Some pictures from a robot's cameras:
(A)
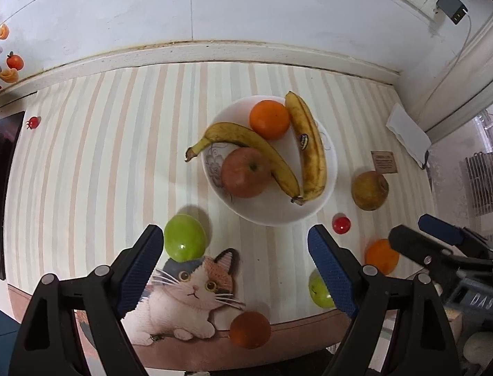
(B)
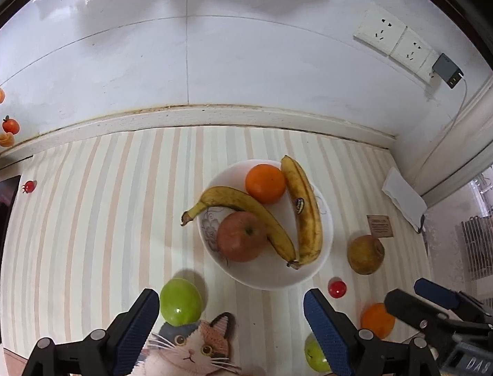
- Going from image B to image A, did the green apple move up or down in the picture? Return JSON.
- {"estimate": "up"}
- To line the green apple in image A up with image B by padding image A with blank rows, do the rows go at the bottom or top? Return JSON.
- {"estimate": "top"}
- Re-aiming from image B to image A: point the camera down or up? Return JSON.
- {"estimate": "down"}
